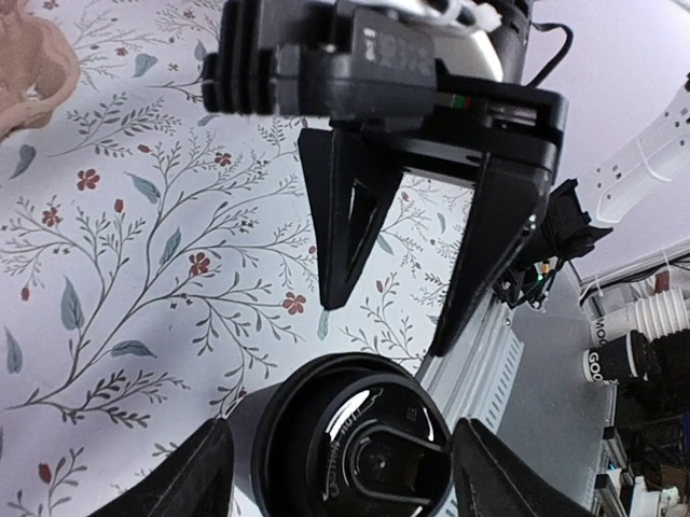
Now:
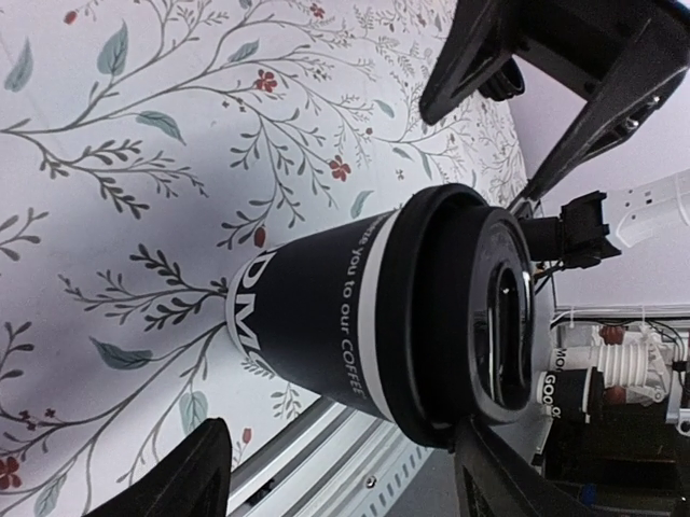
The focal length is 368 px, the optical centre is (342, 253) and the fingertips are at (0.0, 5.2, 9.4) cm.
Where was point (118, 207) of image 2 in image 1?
[128, 425]
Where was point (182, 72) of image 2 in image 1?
[129, 297]
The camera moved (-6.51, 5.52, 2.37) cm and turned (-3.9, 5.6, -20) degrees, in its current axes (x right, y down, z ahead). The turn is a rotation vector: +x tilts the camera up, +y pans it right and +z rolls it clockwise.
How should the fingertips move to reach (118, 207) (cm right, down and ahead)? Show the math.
Match in image 1: (128, 425)
Lens distortion: too large to triangulate
Estimated depth ≈ 13.4 cm
Right of the camera ≈ -9.4 cm
Down from the camera ≈ -1.9 cm
Offset = (right, down, depth) - fingertips = (-9.4, -1.9, 13.4) - (0.0, 5.2, 9.4) = (-9.4, -7.1, 4.0) cm
Would the fingertips close on that exact spot? no
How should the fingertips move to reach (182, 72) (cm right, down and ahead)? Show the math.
Match in image 1: (129, 297)
Lens distortion: too large to triangulate
Estimated depth ≈ 15.6 cm
Right of the camera ≈ -7.9 cm
Down from the camera ≈ -9.0 cm
Offset = (right, down, depth) - fingertips = (-7.9, -9.0, 15.6) - (0.0, 5.2, 9.4) = (-7.9, -14.2, 6.2) cm
Would the fingertips close on that exact spot? no
